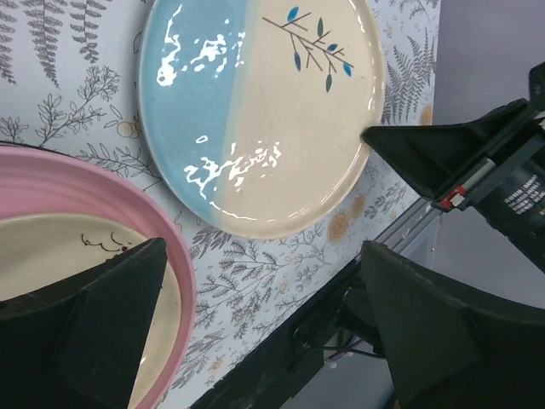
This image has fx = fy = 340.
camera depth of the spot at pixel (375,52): 0.279 m.
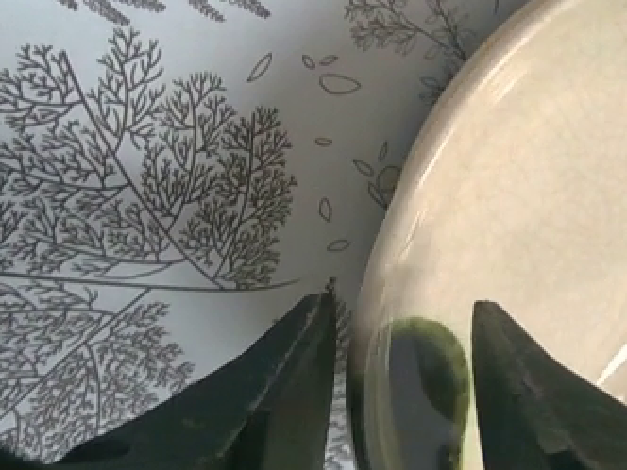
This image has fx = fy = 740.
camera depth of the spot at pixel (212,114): 0.157 m.
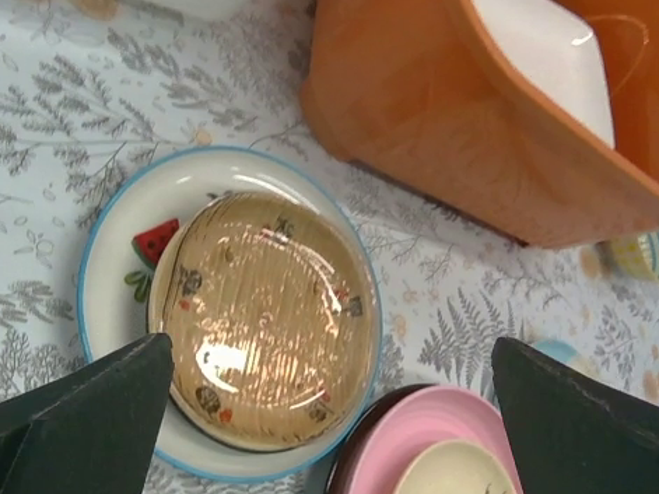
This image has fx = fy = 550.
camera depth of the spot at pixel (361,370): 0.352 m.
